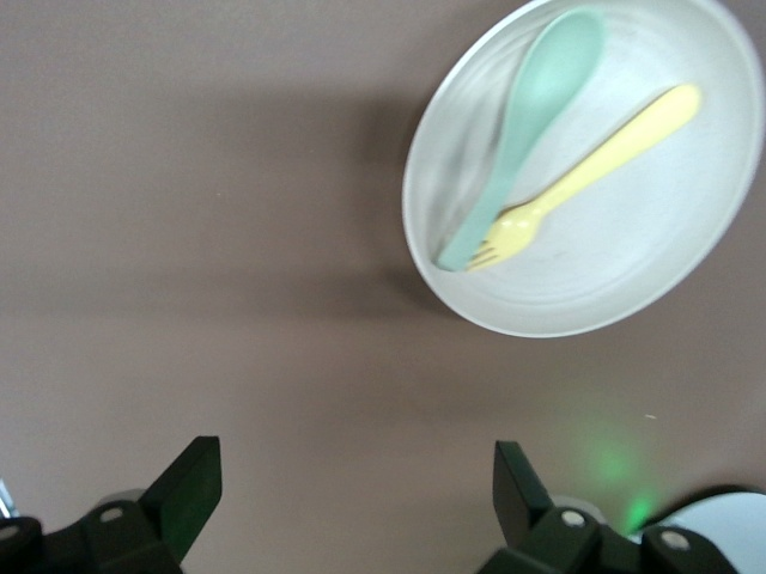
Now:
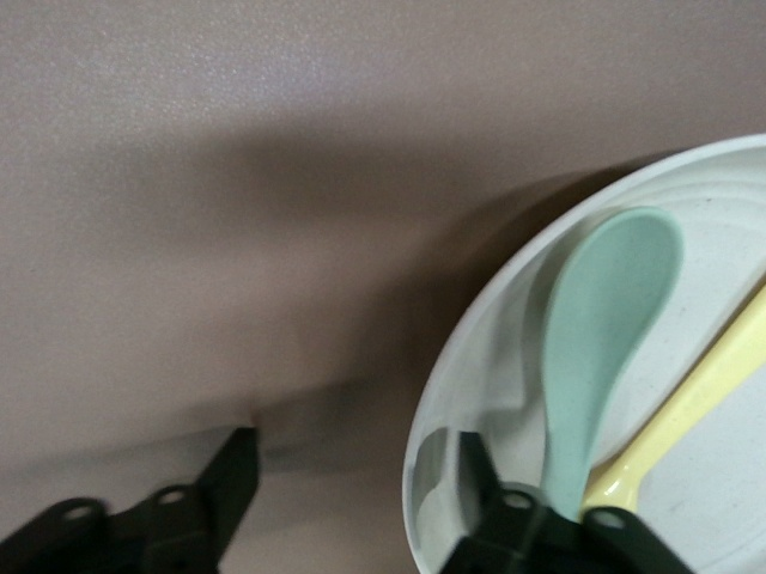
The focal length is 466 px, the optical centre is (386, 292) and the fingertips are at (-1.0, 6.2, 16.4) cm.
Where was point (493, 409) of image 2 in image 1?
[469, 139]
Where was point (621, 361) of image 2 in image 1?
[552, 119]
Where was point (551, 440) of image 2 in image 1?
[496, 160]
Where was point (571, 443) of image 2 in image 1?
[508, 164]
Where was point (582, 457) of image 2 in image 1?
[510, 175]
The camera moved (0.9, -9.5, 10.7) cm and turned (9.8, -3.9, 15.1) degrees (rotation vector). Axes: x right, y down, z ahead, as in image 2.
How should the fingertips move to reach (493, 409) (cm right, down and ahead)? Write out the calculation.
In image 1: (469, 139)
Lens distortion: small
Without the rotation = (469, 139) rotated by (-9.8, 3.9, -15.1) degrees = (466, 202)
Parallax in y = 202 − 409 = -207 px
Pixels from centre = 202 − 292 = -90 px
Depth = (focal length × move down − pixels from centre × move ahead) ÷ parallax = (466 × (-9.5) − (-90) × 10.7) ÷ (-207) = (-4427 − (-963)) ÷ (-207) = -3464 ÷ (-207) = 16.7 cm
Right of the camera = (x − centre x) × depth ÷ focal length = (493 − 386) × 16.7 ÷ 466 = 3.8 cm
Down from the camera = (y − centre y) × depth ÷ focal length = (409 − 292) × 16.7 ÷ 466 = 4.2 cm
Offset = (right, down, depth) − fingertips = (3.8, 4.2, 16.7) − (-1.0, 6.2, 16.4) = (4.8, -2.0, 0.3) cm
Between the fingers? no
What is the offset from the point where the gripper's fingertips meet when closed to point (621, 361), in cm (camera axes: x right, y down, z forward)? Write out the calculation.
In image 1: (552, 119)
Lens distortion: small
Without the rotation = (552, 119) rotated by (-9.8, 3.9, -15.1) degrees = (539, 162)
Parallax in y = 162 − 361 = -199 px
Pixels from centre = 162 − 292 = -130 px
Depth = (focal length × move down − pixels from centre × move ahead) ÷ parallax = (466 × (-9.5) − (-130) × 10.7) ÷ (-199) = (-4427 − (-1391)) ÷ (-199) = -3036 ÷ (-199) = 15.3 cm
Right of the camera = (x − centre x) × depth ÷ focal length = (621 − 386) × 15.3 ÷ 466 = 7.7 cm
Down from the camera = (y − centre y) × depth ÷ focal length = (361 − 292) × 15.3 ÷ 466 = 2.3 cm
Offset = (right, down, depth) − fingertips = (7.7, 2.3, 15.3) − (-1.0, 6.2, 16.4) = (8.7, -3.9, -1.1) cm
Between the fingers? no
